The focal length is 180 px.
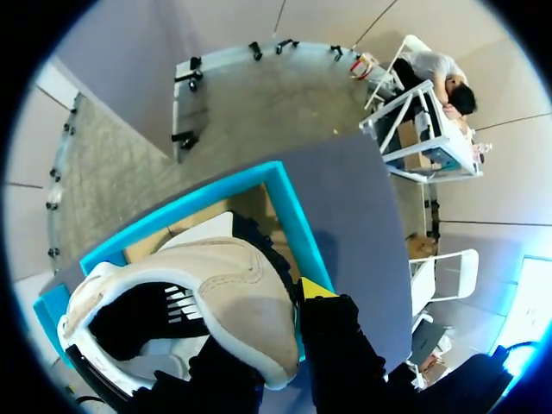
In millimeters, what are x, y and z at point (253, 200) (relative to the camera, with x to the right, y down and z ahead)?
(-66, -23, 341)

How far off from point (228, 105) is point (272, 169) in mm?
1137

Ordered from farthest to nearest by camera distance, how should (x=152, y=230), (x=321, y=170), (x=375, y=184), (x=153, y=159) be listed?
(x=153, y=159) > (x=375, y=184) > (x=321, y=170) > (x=152, y=230)

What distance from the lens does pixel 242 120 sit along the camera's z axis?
42.30 inches

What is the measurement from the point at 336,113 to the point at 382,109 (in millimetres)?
367

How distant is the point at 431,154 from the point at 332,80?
3.438ft

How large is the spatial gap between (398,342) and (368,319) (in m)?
0.29

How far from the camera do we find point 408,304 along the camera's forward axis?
1.535 feet

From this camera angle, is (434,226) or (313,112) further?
(434,226)

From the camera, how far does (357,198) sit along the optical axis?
15.95 inches

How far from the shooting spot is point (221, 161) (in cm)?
104.6

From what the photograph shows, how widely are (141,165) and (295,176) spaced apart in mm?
1179

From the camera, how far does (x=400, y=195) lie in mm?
1414

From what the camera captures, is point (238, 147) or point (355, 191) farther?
point (238, 147)

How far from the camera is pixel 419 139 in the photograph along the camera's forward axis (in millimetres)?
799

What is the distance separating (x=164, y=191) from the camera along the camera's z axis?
0.96 metres

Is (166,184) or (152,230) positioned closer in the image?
(152,230)

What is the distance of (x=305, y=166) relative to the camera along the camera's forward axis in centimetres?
37.3

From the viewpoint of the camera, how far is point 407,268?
18.03 inches

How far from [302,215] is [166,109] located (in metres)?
1.08

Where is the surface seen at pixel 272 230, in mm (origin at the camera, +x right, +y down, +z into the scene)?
(-29, 36, 352)

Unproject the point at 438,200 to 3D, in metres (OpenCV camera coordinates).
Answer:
(1.616, -0.127, 1.451)

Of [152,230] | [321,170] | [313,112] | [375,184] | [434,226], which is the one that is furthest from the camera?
[434,226]
